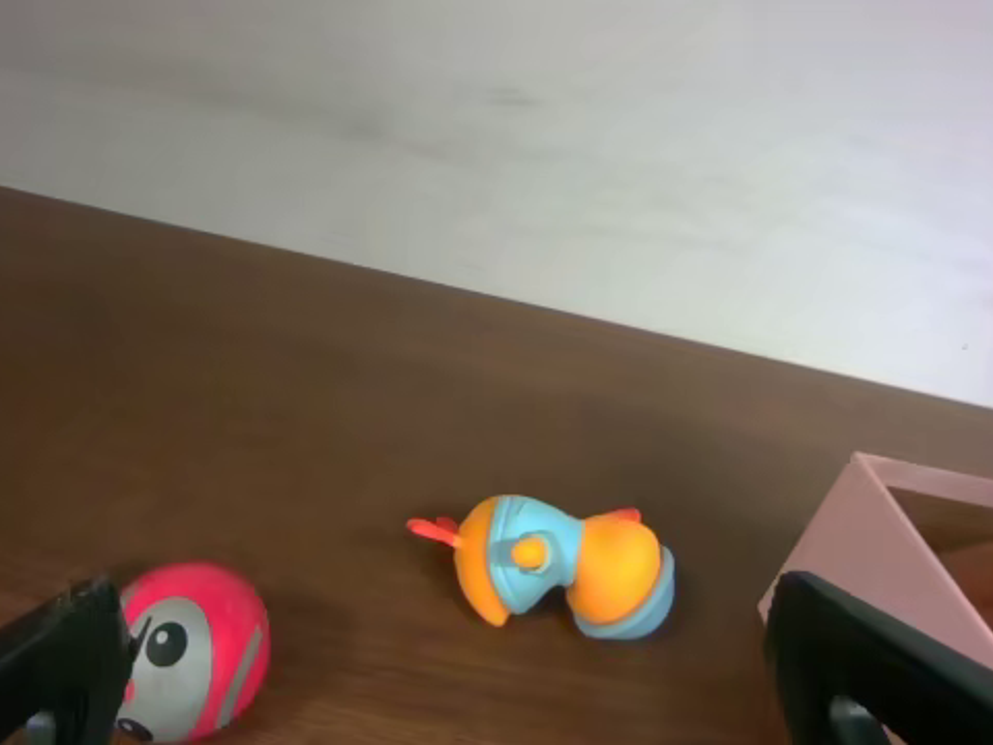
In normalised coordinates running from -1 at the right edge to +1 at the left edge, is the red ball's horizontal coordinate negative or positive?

positive

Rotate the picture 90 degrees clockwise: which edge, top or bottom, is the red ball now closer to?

top

